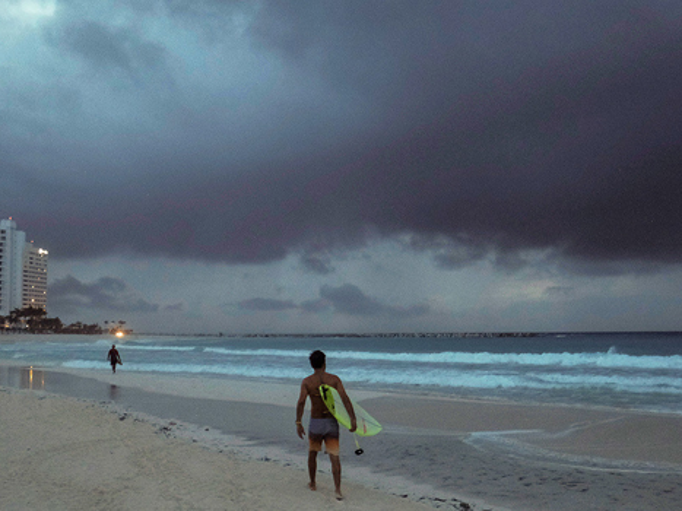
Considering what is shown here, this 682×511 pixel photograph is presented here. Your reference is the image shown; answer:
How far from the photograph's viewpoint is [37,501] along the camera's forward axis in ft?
20.4

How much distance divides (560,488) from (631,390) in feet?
47.6

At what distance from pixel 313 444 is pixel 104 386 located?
58.9 feet

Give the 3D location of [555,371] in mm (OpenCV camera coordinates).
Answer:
(12130, 6590, 28811)

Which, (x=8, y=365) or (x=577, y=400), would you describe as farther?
(x=8, y=365)

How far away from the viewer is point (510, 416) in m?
14.3

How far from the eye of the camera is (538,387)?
839 inches

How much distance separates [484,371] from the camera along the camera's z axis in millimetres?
28821

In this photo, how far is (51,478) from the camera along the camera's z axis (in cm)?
720

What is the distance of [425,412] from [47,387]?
51.7 feet

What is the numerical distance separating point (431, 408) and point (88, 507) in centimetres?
1145

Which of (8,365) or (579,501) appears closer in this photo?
(579,501)

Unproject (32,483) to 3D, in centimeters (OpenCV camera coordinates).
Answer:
(-437, 324, 690)

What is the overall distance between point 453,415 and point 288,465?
7.17 meters

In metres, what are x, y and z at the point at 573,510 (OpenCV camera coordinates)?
(3.10, 3.42, 6.82)

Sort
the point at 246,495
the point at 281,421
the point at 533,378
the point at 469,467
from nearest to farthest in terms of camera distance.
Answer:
the point at 246,495
the point at 469,467
the point at 281,421
the point at 533,378

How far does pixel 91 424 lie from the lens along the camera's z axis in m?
11.4

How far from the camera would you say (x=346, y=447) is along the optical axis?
413 inches

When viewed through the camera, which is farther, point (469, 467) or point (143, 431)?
point (143, 431)

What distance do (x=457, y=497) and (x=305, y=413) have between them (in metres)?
8.20

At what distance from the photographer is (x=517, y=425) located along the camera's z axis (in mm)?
13013

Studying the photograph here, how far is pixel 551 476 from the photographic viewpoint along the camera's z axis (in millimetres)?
8444

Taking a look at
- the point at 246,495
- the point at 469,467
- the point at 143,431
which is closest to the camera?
the point at 246,495
